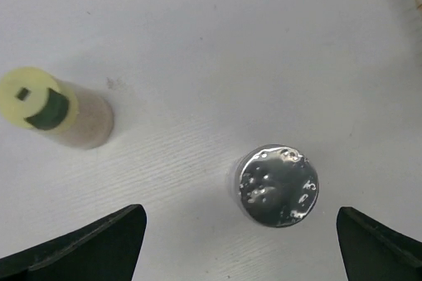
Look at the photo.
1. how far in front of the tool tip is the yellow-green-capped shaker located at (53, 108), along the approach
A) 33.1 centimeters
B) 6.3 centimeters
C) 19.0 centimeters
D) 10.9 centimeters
D
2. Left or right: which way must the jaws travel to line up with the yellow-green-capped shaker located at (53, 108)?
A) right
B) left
B
